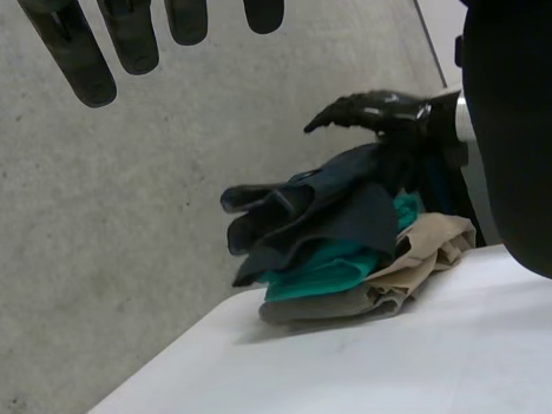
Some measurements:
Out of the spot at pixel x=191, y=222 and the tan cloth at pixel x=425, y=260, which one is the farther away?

The spot at pixel x=191, y=222.

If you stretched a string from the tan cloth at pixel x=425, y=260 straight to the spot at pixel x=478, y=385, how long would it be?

8.1 in.

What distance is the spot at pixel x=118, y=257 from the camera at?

31.1 in.

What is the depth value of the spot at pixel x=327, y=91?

58.9 in.

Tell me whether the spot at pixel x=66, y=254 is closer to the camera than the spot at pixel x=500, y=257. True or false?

False.

